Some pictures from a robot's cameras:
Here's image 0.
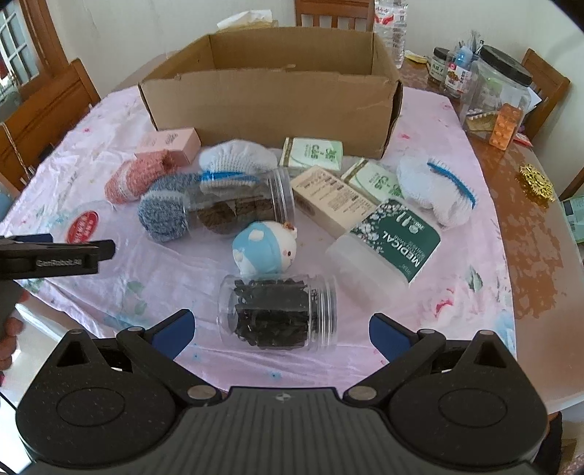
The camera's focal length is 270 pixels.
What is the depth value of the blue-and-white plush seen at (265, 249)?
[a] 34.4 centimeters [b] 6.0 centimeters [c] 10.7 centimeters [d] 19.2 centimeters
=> [d] 19.2 centimeters
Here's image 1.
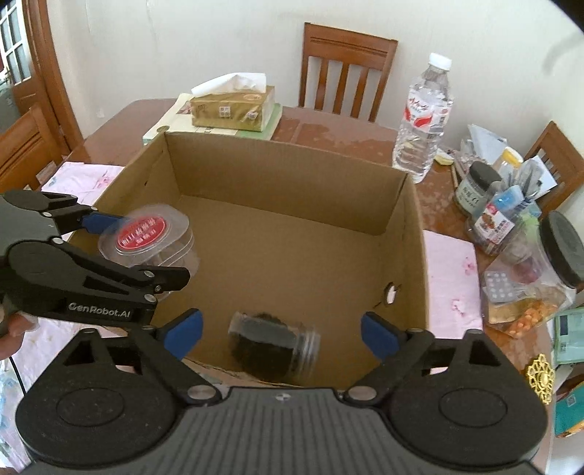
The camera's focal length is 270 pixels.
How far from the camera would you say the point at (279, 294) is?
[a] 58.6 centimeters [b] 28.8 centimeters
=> [b] 28.8 centimeters
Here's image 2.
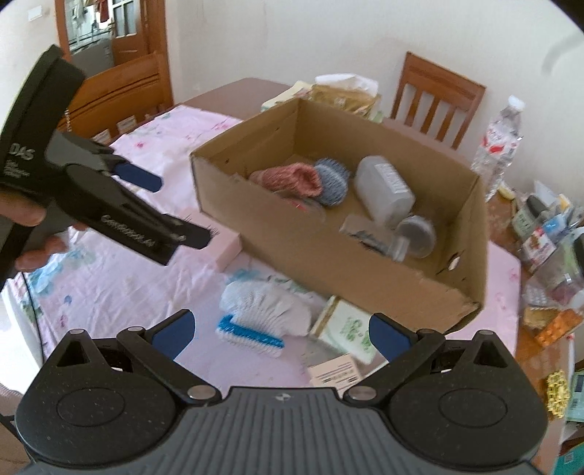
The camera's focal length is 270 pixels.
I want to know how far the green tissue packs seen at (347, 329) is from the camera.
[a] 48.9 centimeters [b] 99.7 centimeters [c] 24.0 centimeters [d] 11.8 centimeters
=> [c] 24.0 centimeters
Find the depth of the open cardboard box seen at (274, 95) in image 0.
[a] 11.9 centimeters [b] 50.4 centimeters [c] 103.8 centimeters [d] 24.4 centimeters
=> [d] 24.4 centimeters
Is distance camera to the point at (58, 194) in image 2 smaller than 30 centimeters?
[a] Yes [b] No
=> [a] Yes
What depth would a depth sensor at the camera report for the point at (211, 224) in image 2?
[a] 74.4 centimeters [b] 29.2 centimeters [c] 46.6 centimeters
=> [b] 29.2 centimeters
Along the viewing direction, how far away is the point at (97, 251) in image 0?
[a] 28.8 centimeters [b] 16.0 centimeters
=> [b] 16.0 centimeters
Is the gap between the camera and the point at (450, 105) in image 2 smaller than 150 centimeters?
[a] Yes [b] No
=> [a] Yes
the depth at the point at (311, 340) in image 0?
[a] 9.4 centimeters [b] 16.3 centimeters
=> [b] 16.3 centimeters
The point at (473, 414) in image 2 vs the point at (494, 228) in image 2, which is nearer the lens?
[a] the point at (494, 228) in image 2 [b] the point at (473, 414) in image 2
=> [b] the point at (473, 414) in image 2
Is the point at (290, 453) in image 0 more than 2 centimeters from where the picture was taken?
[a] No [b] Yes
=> [b] Yes
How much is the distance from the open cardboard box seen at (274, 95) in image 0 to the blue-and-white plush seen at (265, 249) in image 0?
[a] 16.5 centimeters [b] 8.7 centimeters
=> [a] 16.5 centimeters
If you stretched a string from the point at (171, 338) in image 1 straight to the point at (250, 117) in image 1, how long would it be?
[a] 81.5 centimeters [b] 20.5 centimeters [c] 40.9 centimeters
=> [c] 40.9 centimeters
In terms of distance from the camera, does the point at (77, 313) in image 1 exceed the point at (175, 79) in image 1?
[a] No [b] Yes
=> [a] No
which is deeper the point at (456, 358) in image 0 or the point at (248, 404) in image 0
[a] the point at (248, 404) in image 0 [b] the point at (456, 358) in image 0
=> [b] the point at (456, 358) in image 0
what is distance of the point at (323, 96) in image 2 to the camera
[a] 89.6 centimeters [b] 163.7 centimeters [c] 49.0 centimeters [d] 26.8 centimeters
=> [c] 49.0 centimeters
